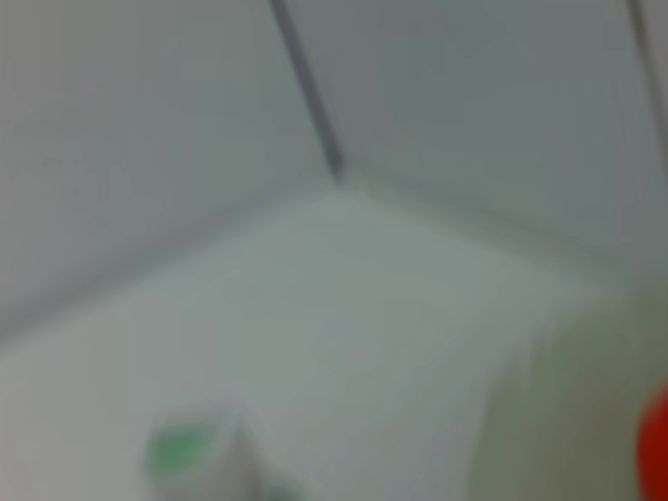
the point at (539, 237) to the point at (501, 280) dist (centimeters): 5.2
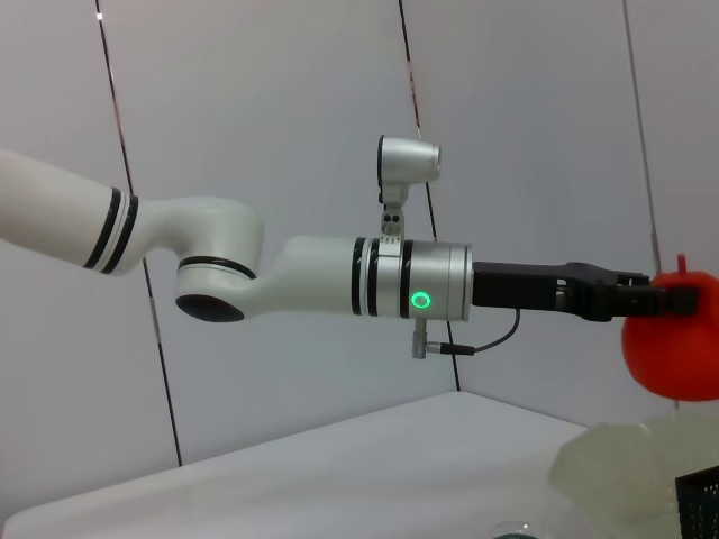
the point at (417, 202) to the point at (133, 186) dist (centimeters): 38.7
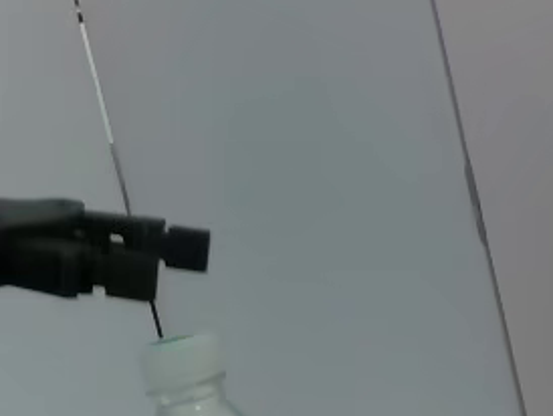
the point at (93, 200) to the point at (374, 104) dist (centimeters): 33.5
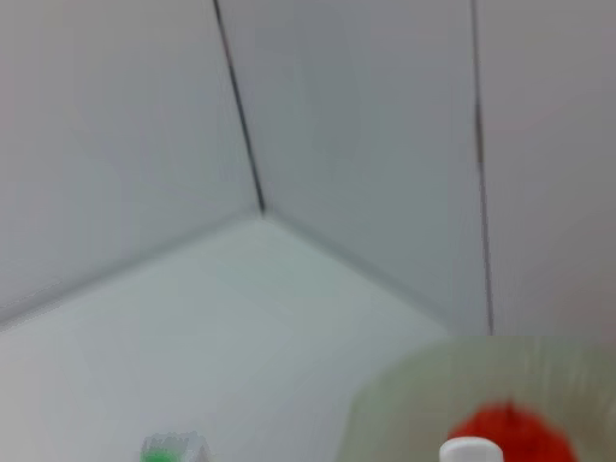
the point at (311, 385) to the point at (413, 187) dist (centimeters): 19.1
